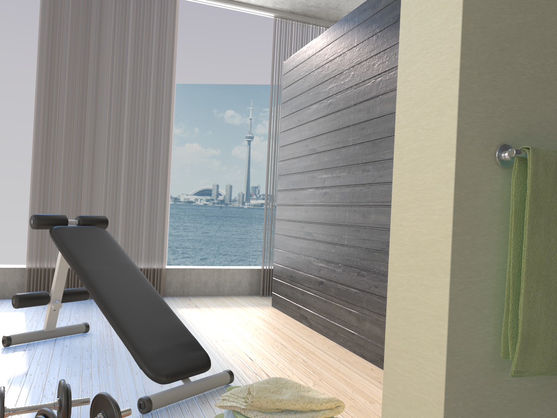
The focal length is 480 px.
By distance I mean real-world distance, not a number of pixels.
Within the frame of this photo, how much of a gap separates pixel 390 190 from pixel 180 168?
33.3 m

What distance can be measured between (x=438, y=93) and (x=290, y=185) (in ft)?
9.83

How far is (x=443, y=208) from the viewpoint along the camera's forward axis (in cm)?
92

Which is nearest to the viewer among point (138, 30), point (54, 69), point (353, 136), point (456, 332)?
point (456, 332)

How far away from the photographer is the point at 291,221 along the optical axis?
3882mm

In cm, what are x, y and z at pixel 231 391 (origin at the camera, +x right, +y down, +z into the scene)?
(-17, 67, 176)

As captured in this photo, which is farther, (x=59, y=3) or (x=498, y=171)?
(x=59, y=3)

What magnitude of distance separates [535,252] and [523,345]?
0.56 ft

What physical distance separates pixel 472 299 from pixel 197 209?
34320mm

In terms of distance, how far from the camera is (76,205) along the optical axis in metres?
4.06

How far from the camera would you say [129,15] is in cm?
424

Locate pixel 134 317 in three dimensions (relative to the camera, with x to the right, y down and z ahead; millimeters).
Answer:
(-669, 505, 2244)

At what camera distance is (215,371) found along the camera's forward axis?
2.45 metres

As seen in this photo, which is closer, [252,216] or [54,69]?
[54,69]

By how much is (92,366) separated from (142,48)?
2889 mm

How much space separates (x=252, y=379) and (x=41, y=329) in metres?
1.57

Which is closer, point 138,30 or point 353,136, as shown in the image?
point 353,136

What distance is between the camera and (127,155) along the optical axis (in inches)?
165

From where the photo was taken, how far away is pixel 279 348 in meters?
2.93

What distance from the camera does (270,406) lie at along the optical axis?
5.16 ft

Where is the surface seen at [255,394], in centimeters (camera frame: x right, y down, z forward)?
(-7, 61, 159)

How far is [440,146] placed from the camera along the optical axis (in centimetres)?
94

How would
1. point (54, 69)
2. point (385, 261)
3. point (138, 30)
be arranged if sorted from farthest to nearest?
point (138, 30) > point (54, 69) > point (385, 261)
